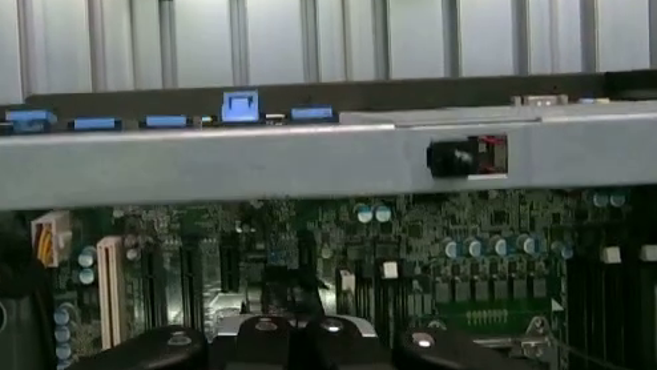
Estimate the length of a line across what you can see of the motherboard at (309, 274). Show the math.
True size ≈ 27.6 cm
Opposite edges: (53, 289), (570, 259)
Apparent size = √((570 − 53)² + (289 − 259)²) = 518 px
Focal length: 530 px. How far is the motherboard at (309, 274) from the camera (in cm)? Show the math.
Distance = focal length × true size ÷ apparent size = 530 × 27.6 ÷ 518 = 28.2 cm
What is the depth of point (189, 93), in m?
0.28
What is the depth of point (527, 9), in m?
0.30
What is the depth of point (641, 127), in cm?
12.6
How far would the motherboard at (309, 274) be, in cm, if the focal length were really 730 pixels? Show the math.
Distance = focal length × true size ÷ apparent size = 730 × 27.6 ÷ 518 = 38.9 cm
